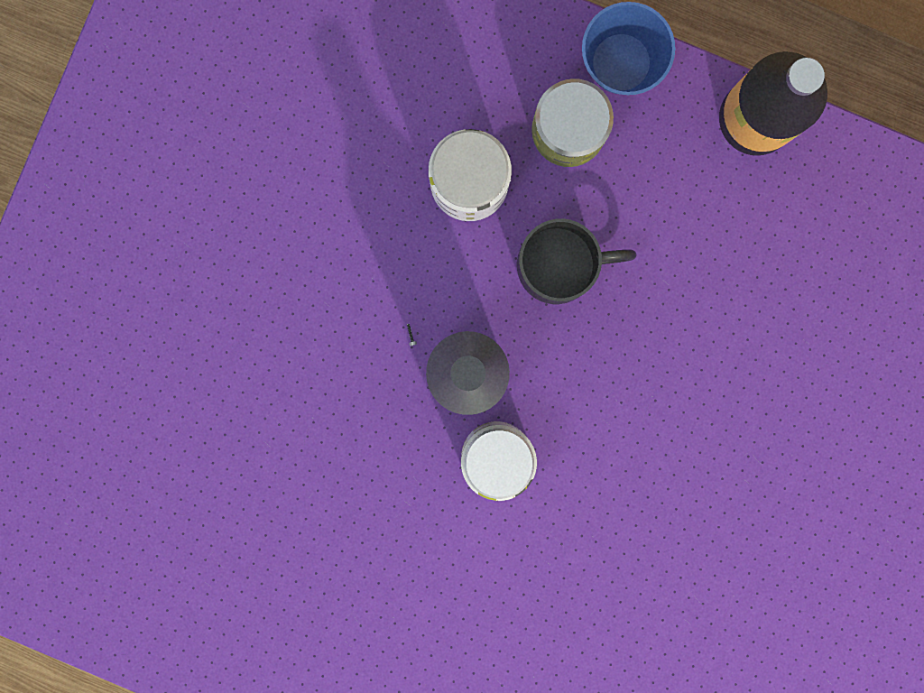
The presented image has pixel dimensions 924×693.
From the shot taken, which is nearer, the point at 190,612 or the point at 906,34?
the point at 190,612

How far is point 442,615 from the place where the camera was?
2.070 m

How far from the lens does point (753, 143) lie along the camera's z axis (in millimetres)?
1989

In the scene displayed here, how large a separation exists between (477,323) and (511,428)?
16.8 cm

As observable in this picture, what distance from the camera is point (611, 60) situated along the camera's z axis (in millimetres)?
2071

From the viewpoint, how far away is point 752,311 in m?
2.073

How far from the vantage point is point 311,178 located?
2074 mm

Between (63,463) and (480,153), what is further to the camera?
(63,463)

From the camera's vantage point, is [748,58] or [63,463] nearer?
[63,463]

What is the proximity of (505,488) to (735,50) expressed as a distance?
110.9 cm

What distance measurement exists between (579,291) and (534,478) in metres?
0.192

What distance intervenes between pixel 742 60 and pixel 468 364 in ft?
3.929

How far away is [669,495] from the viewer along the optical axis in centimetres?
207.1

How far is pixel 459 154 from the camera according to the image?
1.925 m

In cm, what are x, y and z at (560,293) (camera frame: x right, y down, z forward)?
(9.8, -5.3, 206.9)

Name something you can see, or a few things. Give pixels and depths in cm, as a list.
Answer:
- bottle (467, 373): 177.1 cm
- jar (469, 174): 192.5 cm

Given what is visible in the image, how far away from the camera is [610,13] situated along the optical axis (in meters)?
1.996

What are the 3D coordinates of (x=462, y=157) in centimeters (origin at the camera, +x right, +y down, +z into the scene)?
(0.0, -17.5, 192.5)
